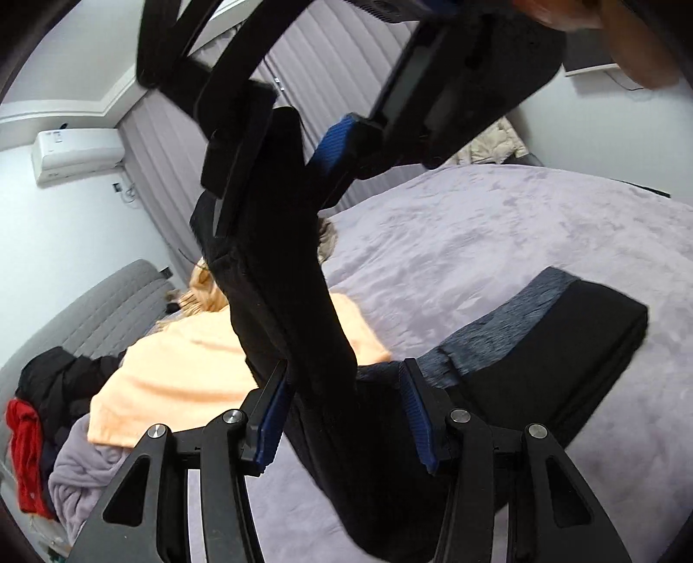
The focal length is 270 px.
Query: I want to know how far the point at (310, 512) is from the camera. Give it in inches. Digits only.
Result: 7.4
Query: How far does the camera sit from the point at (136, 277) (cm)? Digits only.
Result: 129.4
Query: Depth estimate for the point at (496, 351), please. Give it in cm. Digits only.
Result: 22.4
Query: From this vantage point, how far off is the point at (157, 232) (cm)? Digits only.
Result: 182.3
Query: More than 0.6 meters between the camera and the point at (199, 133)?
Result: yep
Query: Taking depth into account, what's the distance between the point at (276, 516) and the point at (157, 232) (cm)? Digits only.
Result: 236.8
